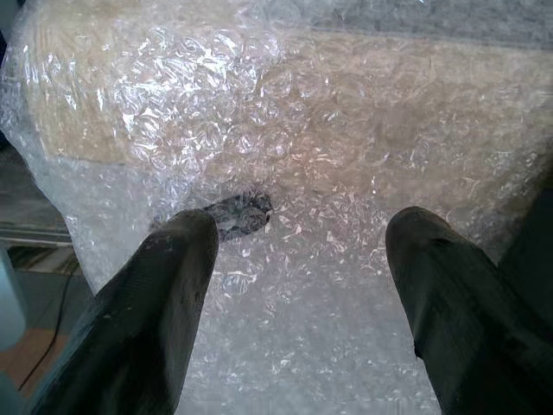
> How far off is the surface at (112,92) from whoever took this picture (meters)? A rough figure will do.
0.12 m
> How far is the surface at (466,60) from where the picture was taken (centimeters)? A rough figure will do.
11 cm
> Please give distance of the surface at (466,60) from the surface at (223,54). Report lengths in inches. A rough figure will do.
3 in
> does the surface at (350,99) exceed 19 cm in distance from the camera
nope
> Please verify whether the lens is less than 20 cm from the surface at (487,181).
yep
